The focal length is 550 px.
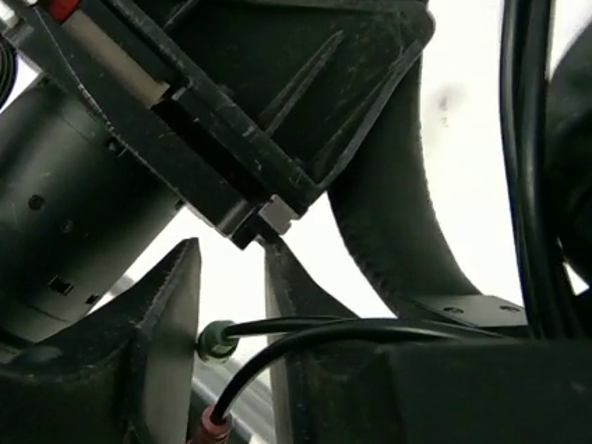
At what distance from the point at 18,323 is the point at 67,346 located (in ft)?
0.226

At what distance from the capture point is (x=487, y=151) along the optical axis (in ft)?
0.767

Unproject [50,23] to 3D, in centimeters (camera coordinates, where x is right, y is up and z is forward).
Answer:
(-5.6, 4.5, 11.8)

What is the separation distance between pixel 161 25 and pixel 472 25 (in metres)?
0.151

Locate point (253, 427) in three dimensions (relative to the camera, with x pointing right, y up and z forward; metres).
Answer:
(-0.029, -0.136, 0.374)

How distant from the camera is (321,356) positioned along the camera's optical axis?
7.5 cm

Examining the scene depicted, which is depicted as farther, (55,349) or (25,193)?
(25,193)

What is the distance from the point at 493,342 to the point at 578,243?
6.9 centimetres

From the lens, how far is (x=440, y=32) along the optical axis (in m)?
0.248

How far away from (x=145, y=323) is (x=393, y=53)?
121mm

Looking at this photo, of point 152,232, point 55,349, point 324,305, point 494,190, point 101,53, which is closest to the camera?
point 55,349

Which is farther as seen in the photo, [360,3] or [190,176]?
[360,3]

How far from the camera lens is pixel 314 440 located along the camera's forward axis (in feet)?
0.176

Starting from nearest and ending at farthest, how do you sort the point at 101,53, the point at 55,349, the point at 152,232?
the point at 55,349 < the point at 101,53 < the point at 152,232

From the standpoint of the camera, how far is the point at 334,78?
0.535 feet

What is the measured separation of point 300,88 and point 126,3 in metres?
0.052

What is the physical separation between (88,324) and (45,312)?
2.32 inches

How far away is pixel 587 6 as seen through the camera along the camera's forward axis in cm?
20.0

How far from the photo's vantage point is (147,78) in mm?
132

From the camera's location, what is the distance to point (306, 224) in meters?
0.328

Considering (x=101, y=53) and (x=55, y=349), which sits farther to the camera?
(x=101, y=53)

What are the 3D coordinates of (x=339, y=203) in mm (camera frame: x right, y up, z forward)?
(13, 6, 165)

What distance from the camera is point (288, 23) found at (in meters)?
0.158
